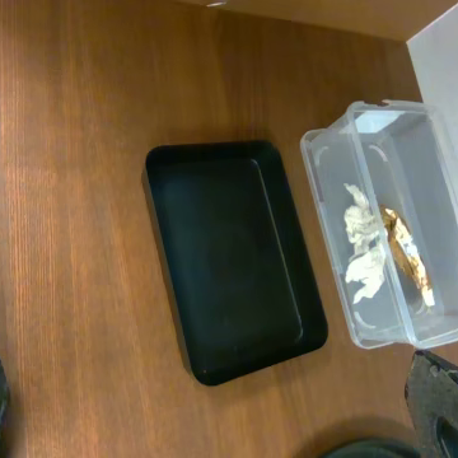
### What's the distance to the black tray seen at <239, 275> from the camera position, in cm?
Roughly 52 cm from the viewpoint.

